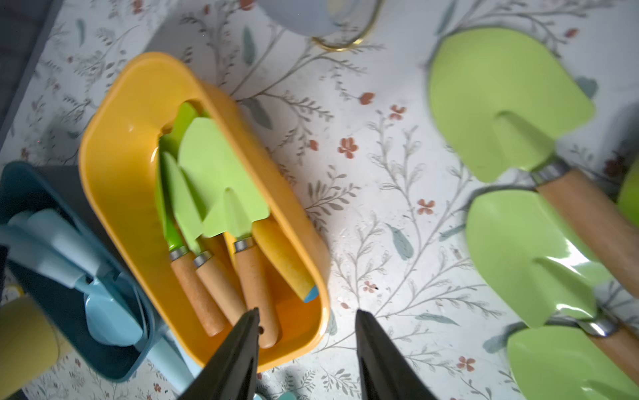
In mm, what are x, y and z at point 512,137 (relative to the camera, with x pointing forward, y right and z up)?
(159, 145, 39)

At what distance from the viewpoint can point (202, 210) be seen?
7.87 inches

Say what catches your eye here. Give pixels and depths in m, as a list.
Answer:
- green shovels [501, 100]: 0.158 m

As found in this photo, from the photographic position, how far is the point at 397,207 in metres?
0.193

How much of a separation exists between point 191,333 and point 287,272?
10.8 cm

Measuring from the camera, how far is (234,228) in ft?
0.648

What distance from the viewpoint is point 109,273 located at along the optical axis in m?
0.278

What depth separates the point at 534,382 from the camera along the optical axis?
0.184 m

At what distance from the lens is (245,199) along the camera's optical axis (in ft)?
0.639

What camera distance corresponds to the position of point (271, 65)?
202mm

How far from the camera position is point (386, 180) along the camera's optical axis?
0.192 metres

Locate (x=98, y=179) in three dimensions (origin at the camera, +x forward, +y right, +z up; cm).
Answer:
(21.1, -19.9, 1.5)

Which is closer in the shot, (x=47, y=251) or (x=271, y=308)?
(x=271, y=308)

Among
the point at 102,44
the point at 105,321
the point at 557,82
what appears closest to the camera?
the point at 557,82

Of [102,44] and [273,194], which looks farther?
[102,44]

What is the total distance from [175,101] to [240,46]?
79 mm

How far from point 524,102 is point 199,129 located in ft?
0.799

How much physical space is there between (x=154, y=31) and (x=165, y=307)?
254mm
